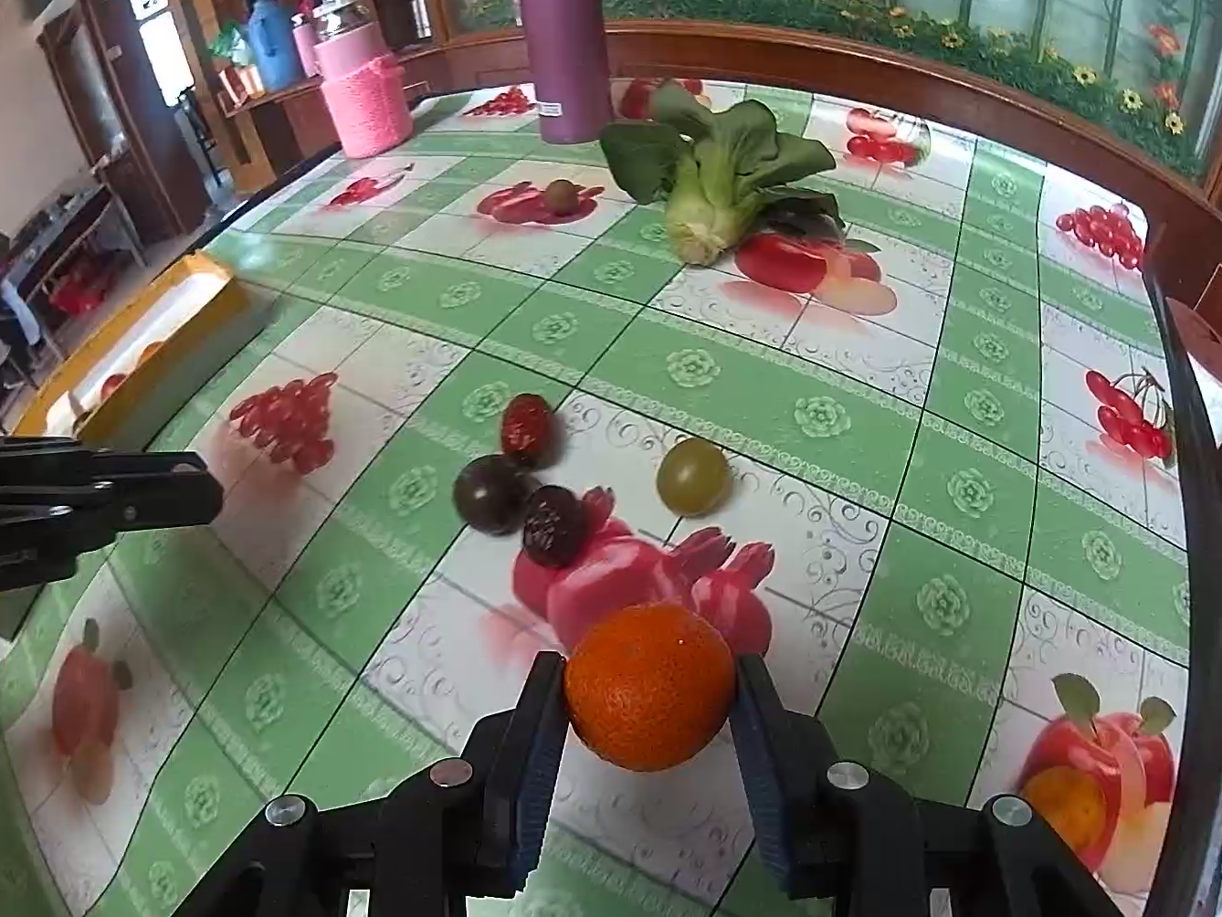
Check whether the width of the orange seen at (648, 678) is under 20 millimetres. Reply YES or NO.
NO.
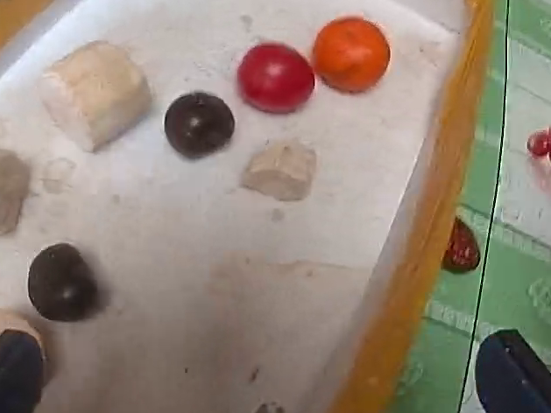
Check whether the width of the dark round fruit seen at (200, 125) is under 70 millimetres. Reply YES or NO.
YES.
